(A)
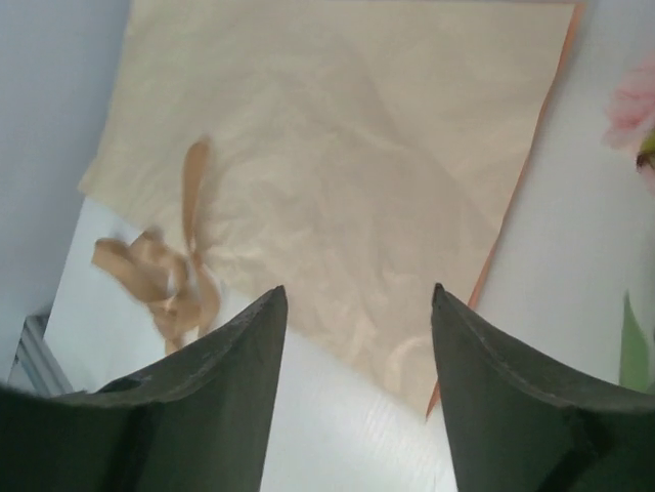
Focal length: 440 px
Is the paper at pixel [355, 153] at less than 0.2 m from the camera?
No.
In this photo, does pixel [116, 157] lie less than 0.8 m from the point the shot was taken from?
Yes.
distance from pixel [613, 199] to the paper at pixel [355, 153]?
Roughly 0.18 m in a straight line.
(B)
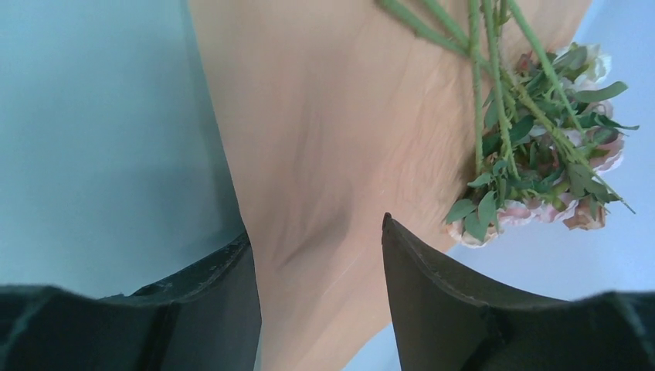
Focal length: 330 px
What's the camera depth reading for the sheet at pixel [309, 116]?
Estimated at 0.14 m.
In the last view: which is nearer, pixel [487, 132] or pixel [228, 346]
The nearer one is pixel [228, 346].
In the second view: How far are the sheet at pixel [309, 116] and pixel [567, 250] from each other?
Roughly 0.59 m.
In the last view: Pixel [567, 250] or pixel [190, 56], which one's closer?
It's pixel [190, 56].
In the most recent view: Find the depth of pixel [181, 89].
Looks like 0.09 m.
